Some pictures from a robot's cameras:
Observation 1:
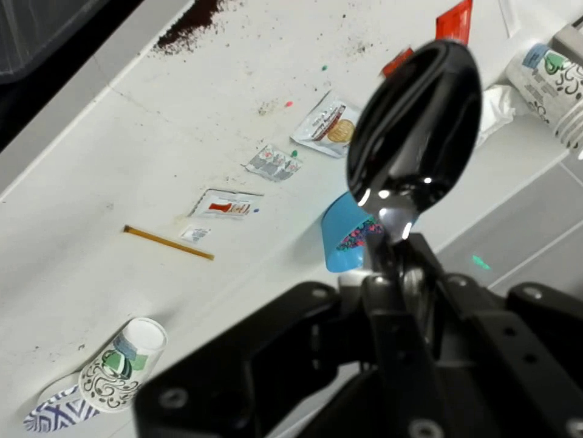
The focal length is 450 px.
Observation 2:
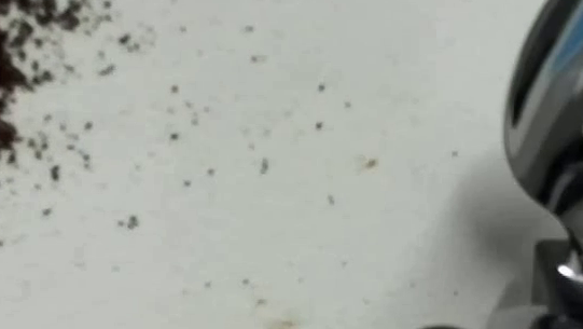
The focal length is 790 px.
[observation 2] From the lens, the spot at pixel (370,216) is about 168 mm away.
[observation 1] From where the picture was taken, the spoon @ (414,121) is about 150 mm away.
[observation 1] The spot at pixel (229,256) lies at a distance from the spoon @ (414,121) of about 500 mm.
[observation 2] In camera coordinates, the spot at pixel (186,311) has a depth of 166 mm.
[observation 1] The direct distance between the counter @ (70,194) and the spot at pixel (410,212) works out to 332 mm.
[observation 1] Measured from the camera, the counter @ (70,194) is 397 mm away.
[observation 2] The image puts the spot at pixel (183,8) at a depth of 154 mm.
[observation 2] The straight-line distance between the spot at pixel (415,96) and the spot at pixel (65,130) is 67 mm.
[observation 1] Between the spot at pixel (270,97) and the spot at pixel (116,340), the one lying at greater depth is the spot at pixel (116,340).
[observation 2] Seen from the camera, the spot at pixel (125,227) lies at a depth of 161 mm.
